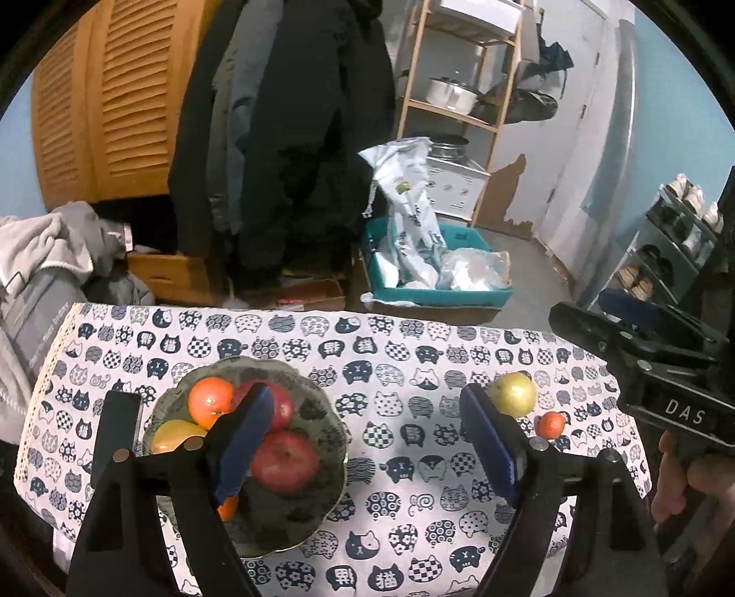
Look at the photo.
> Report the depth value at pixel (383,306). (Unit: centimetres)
From where the picture was taken, pixel (383,306) is about 58.4 centimetres away.
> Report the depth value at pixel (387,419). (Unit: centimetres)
From where the picture was taken, pixel (387,419) is about 32.9 centimetres away.
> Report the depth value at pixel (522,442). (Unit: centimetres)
From where the picture was taken, pixel (522,442) is about 7.1 centimetres away.
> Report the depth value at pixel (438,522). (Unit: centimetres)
From where the picture was taken, pixel (438,522) is about 25.1 centimetres away.
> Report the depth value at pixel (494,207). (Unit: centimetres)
From where the picture was taken, pixel (494,207) is about 161.2 centimetres away.
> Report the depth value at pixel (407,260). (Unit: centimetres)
From where the picture was taken, pixel (407,260) is about 61.9 centimetres away.
